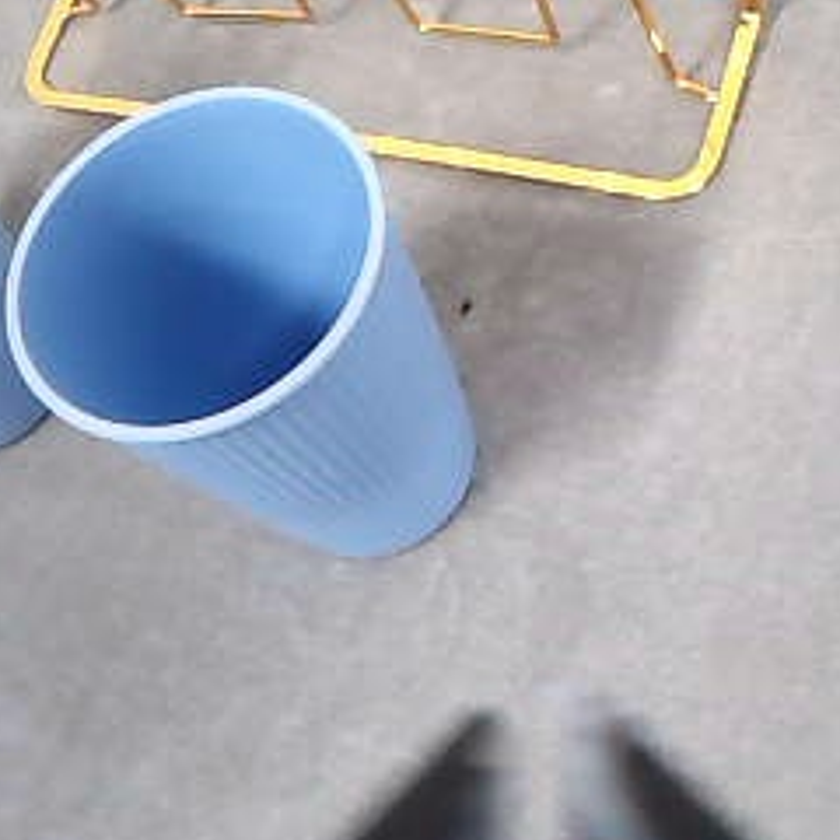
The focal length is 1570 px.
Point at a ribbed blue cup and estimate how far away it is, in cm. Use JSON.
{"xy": [218, 313], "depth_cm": 39.3}
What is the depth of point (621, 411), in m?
0.407
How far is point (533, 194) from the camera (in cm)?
44.1
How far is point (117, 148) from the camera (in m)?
0.349
